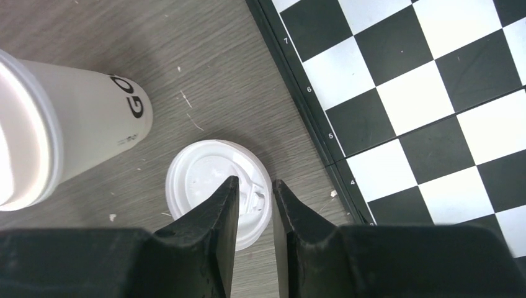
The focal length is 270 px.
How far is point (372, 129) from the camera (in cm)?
17.9
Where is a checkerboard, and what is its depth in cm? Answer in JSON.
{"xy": [413, 64], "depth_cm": 16.4}
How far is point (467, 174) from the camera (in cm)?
17.2
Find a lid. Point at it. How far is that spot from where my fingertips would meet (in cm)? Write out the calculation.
Where the fingertips would meet: pixel (254, 184), depth ≈ 14.9 cm
Lid: pixel (30, 128), depth ≈ 12.7 cm
Ahead = object depth − fingertip depth = 12.7 − 14.9 = -2.2 cm
Right of the fingertips ≈ -10.7 cm
Down from the fingertips ≈ -2.9 cm
Straight-line distance = √(ahead² + right² + down²) = √((-2.2)² + (-10.7)² + (-2.9)²) = 11.3 cm
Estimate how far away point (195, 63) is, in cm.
21.7
